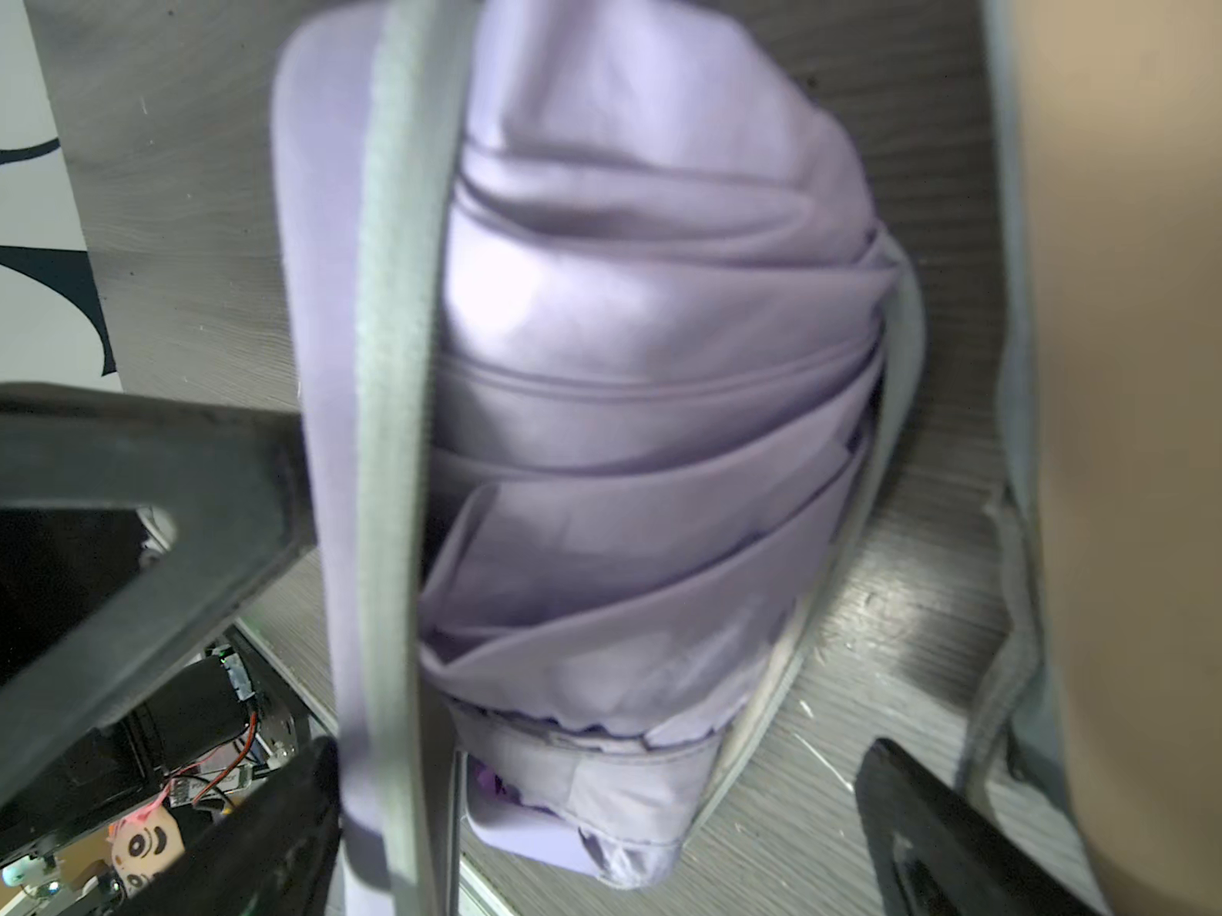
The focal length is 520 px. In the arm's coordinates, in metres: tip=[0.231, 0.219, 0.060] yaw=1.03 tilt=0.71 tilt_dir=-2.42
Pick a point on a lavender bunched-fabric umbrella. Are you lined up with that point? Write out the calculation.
Lavender bunched-fabric umbrella: pixel (639, 98)
Where the gripper would land, going straight down: (743, 642)
Gap right in the picture ≈ 0.013 m (measured parallel to the ground, though from here the point appears left of the landing spot)
Gap up in the picture ≈ 0.093 m
Picture right, in the arm's axes = (cos(yaw), sin(yaw)) = (cos(1.03), sin(1.03)) = (0.515, 0.857)
Picture up, in the arm's axes = (-sin(yaw), cos(yaw)) = (-0.857, 0.515)
Move = gap right · picture right + gap up · picture up = 0.013 · (0.515, 0.857) + 0.093 · (-0.857, 0.515) = (-0.073, 0.059) m
Target = tip + move = (0.231, 0.219) + (-0.073, 0.059) = (0.158, 0.278) m
Distance to move = √((-0.073)² + 0.059²) = 0.094 m
Lined up (within 0.02 m)? 0.094 ≥ 0.02, so no
